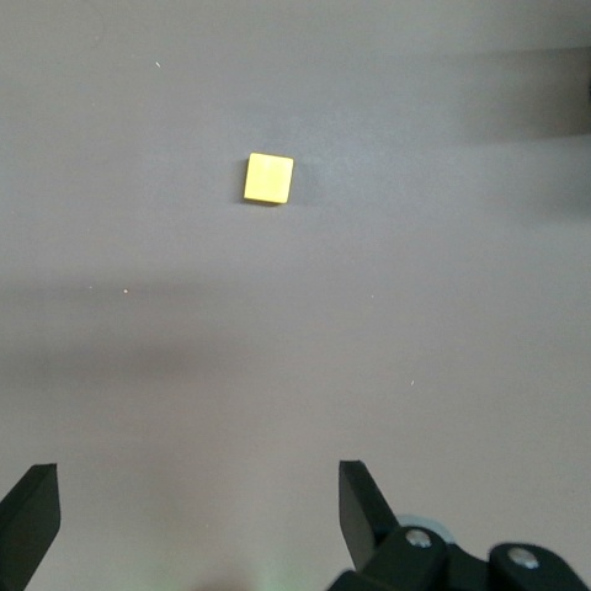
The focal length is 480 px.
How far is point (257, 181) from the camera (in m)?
0.561
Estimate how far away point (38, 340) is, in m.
0.621
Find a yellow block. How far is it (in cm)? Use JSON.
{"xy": [270, 172], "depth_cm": 55.8}
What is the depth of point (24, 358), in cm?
62.6
